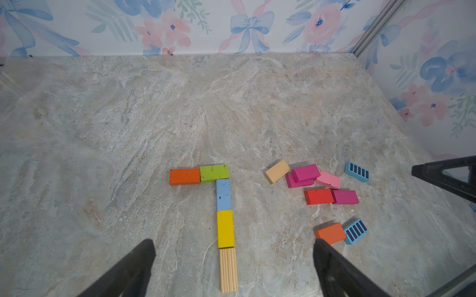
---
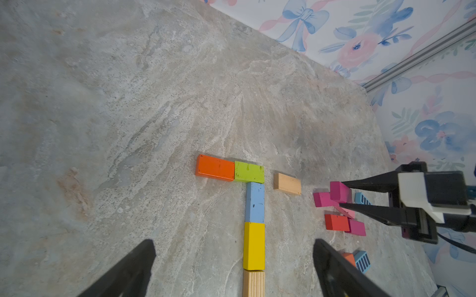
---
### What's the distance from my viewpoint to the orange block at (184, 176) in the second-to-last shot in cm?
34.5

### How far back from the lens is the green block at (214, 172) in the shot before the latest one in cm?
35.9

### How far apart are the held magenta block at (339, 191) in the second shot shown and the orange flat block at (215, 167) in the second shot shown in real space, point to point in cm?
20.4

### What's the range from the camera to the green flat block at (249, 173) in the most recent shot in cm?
28.3

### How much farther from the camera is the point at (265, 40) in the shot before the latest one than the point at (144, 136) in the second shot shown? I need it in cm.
35.3

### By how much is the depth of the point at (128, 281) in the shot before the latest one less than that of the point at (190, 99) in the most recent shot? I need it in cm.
21.7

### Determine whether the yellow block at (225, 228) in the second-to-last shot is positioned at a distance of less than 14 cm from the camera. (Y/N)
N

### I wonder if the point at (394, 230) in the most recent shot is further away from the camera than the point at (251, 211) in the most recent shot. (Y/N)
Y

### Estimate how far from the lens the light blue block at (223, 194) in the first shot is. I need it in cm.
34.3

